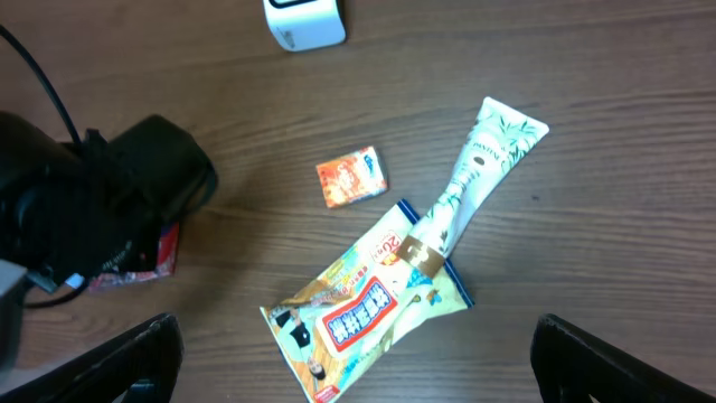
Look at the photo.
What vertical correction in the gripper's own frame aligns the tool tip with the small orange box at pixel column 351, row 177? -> down by 0.079m
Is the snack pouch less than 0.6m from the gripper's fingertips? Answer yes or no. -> yes
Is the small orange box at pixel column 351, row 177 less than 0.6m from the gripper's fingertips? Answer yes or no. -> yes
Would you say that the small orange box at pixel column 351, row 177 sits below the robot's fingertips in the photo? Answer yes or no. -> no
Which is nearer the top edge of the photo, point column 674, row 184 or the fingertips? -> point column 674, row 184
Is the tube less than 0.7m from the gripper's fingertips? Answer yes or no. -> yes
